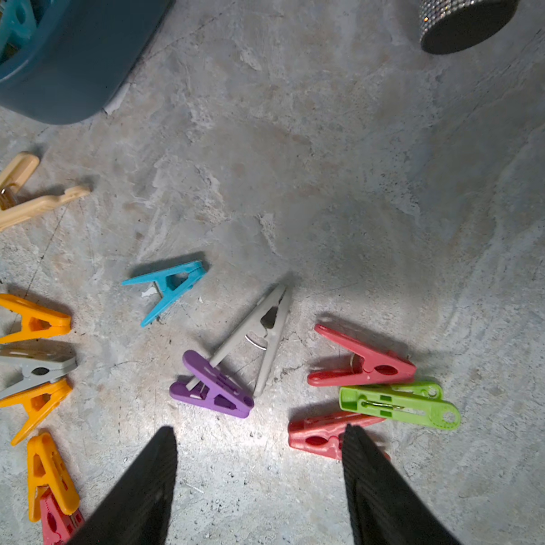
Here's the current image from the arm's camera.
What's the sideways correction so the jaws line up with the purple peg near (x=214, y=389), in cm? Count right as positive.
-2.1
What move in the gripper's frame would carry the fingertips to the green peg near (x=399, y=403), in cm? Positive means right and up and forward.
[+7.5, -3.8, +5.0]
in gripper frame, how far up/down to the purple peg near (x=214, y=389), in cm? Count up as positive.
-4.4
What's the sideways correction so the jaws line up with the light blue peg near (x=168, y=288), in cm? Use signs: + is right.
-4.8
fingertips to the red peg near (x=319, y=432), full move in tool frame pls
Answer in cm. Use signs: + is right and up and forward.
[+3.7, -6.1, +5.0]
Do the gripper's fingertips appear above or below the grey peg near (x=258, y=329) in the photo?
below
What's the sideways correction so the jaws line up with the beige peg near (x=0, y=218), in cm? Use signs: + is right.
-14.8
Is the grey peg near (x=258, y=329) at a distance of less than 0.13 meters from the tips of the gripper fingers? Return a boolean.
true
